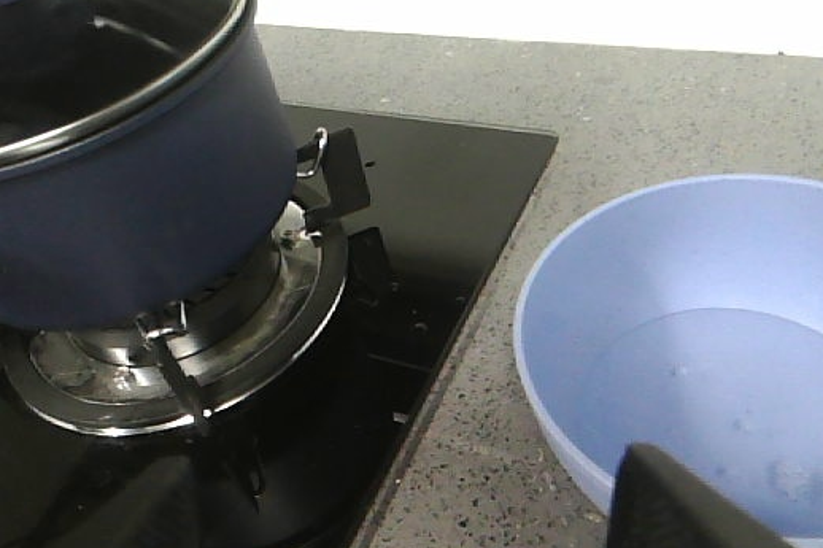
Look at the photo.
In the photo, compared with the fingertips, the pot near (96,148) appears higher.
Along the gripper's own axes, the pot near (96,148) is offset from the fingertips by 10 cm to the left, 3 cm up and 16 cm forward.
